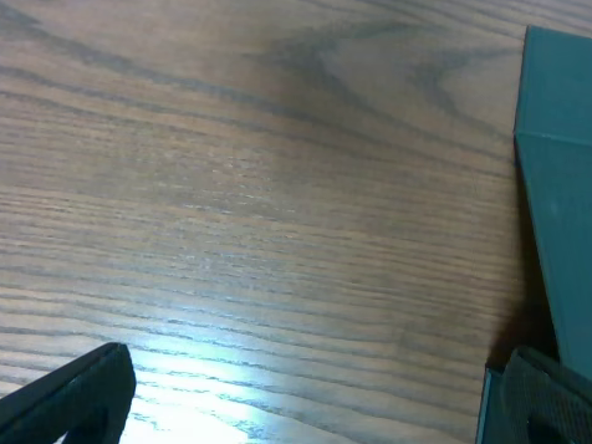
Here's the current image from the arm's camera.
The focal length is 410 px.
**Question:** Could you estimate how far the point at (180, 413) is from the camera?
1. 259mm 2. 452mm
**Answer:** 1

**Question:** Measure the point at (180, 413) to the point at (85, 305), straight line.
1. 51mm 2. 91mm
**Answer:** 2

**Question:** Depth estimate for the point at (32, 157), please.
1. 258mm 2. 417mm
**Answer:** 1

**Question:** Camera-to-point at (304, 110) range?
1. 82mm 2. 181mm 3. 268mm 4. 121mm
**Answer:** 3

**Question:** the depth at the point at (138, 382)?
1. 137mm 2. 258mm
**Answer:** 2

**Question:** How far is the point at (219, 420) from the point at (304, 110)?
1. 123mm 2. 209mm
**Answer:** 2

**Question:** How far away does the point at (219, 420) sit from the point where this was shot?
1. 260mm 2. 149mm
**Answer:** 1

